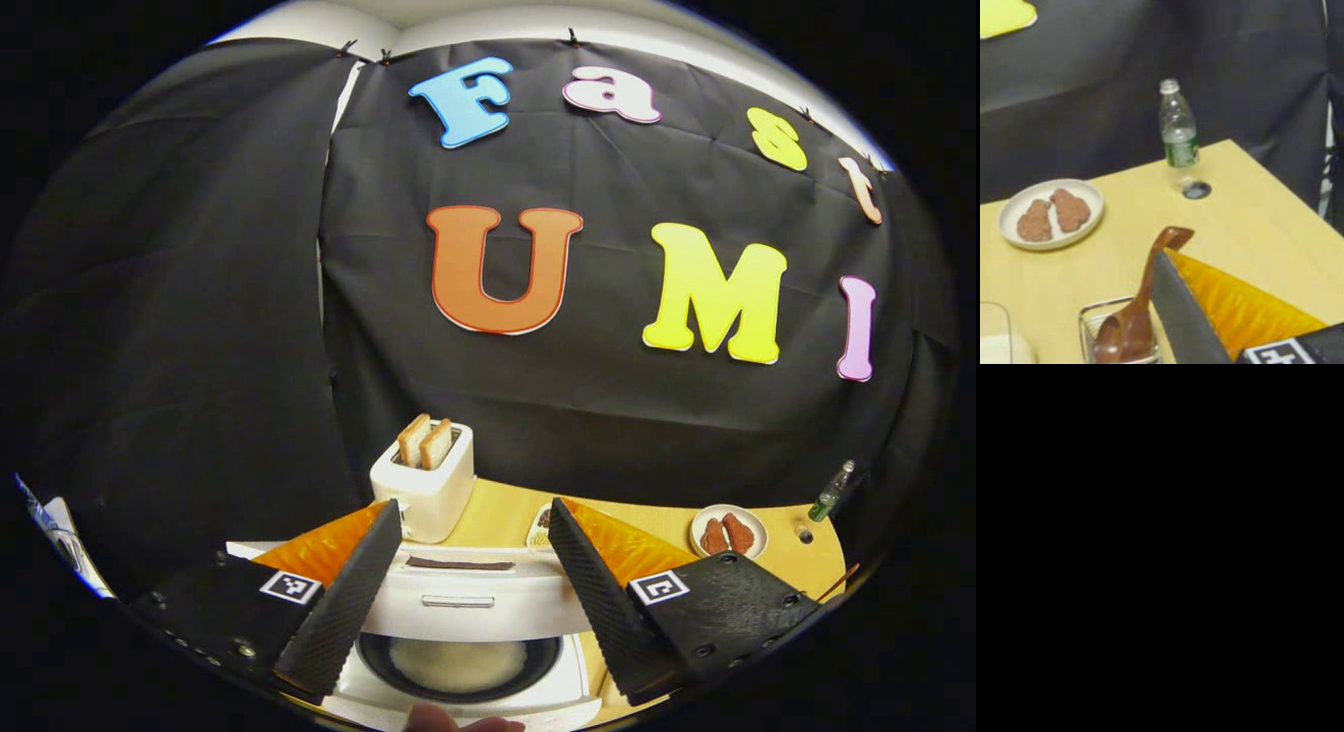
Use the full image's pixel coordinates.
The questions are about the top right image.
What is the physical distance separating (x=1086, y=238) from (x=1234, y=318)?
56.7 cm

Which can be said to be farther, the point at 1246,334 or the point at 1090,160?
the point at 1090,160

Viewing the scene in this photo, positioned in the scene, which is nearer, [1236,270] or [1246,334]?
[1246,334]

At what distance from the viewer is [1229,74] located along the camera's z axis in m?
0.931

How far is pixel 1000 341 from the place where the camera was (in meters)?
0.446

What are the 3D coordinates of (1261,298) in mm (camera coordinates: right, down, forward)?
(34, 44, 120)

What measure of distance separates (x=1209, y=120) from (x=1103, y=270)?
0.550 m

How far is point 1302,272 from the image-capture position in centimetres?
50.1

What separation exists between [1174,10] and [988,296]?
76.7 cm

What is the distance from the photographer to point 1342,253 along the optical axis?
0.506 metres

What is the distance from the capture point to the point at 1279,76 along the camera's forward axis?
0.973 m

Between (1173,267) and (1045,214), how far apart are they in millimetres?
614

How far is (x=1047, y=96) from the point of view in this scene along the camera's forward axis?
2.658 feet

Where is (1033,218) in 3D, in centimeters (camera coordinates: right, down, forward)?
(-23.6, 8.4, 70.4)

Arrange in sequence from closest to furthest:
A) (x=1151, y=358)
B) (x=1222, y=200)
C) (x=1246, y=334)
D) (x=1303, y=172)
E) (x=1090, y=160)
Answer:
(x=1246, y=334)
(x=1151, y=358)
(x=1222, y=200)
(x=1090, y=160)
(x=1303, y=172)

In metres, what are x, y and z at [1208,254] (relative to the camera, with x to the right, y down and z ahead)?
(0.073, 0.125, 0.576)

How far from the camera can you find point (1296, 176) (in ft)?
3.756

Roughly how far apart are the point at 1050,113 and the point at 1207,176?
1.249 ft

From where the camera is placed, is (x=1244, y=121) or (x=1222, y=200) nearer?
(x=1222, y=200)

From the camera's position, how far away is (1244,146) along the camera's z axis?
1.040 meters

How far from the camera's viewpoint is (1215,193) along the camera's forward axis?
704 mm

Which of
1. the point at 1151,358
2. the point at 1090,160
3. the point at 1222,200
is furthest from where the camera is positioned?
the point at 1090,160

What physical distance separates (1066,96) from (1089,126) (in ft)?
0.321
